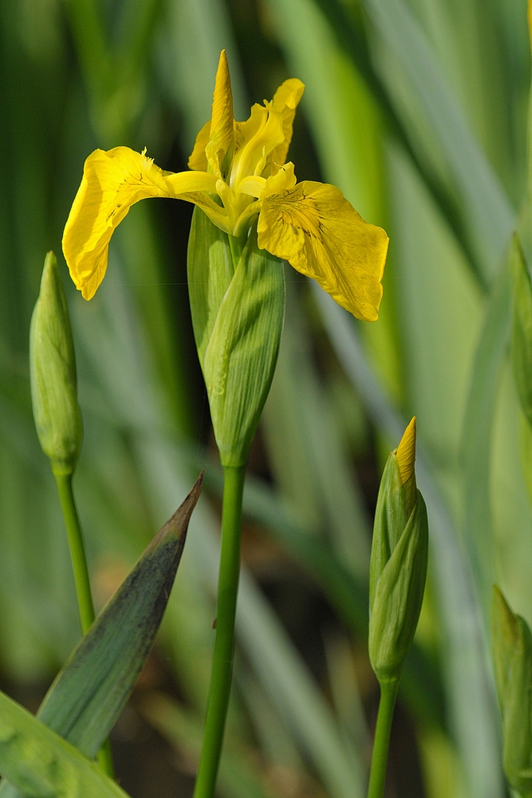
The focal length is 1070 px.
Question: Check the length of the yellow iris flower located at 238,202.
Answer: 0.080 meters

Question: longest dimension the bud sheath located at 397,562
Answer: 0.069 meters

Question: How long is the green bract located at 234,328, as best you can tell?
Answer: 0.070 meters

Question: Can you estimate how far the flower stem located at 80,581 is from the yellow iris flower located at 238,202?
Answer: 0.113 meters

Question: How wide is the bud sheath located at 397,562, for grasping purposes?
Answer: 0.015 meters

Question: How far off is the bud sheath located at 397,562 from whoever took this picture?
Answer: 0.281 meters

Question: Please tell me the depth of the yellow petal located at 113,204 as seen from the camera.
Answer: 0.279 meters

